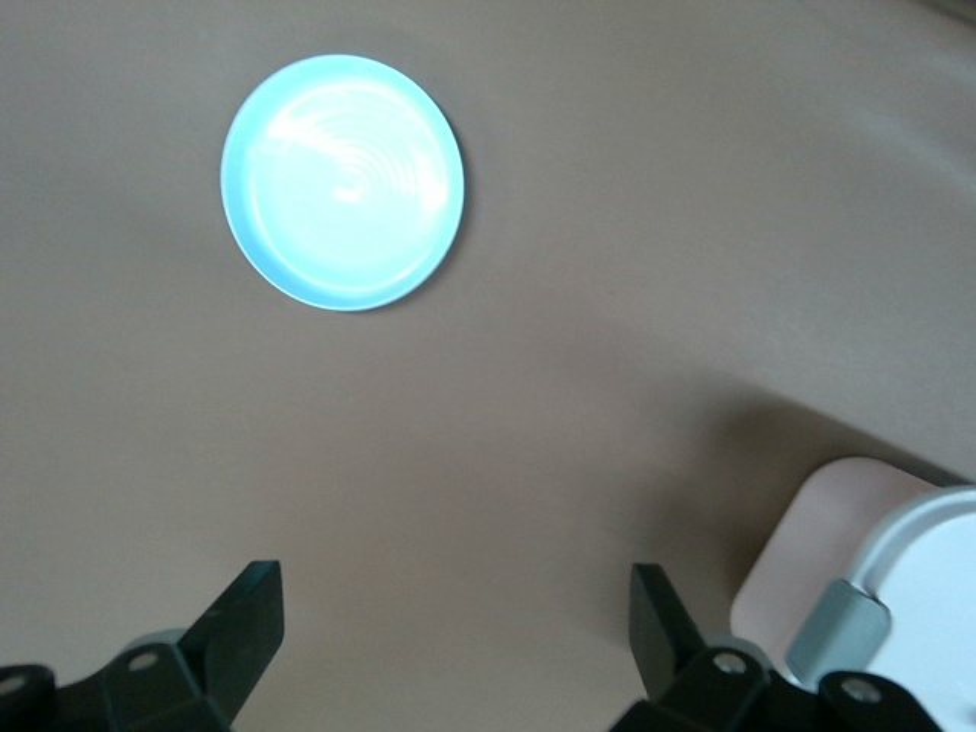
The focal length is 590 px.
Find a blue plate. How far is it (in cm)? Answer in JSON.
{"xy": [343, 174], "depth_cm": 45.1}
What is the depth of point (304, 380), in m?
0.491
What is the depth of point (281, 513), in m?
0.514
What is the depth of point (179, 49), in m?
0.449
